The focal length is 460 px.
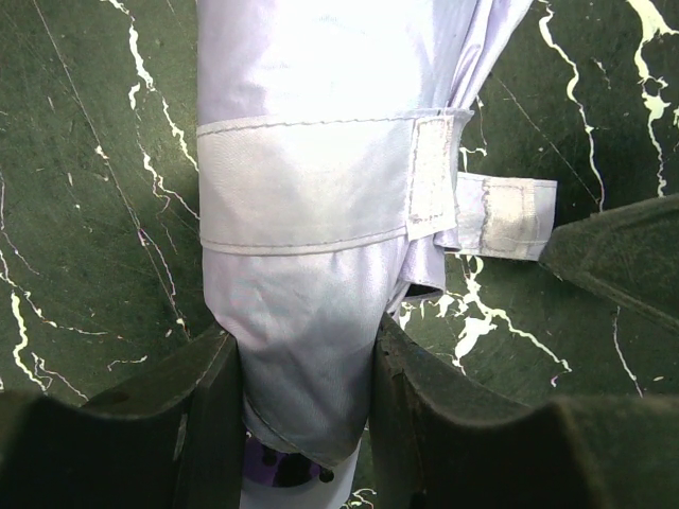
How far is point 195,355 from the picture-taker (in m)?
0.097

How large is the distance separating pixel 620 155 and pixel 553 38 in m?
0.051

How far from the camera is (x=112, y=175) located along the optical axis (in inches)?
5.49

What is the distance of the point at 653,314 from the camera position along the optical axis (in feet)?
0.394

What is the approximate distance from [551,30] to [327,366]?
0.465ft

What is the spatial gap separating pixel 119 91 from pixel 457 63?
0.324 ft

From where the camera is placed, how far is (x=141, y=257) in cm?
14.5

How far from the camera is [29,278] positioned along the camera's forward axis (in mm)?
138

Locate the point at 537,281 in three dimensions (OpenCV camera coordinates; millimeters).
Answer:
(75, 10, 179)

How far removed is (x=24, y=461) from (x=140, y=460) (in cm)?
1.7

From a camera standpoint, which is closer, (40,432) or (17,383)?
(40,432)

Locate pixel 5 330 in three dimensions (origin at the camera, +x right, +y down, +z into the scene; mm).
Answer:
(-106, 24, 139)

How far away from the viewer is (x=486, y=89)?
162 mm

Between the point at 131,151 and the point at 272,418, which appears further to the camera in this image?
the point at 131,151

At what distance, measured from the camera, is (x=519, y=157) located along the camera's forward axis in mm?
169

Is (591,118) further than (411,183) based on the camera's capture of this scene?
Yes

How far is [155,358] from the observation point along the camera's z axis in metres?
0.154

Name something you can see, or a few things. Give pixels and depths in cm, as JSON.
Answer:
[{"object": "umbrella", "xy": [297, 318], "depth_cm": 10.3}]
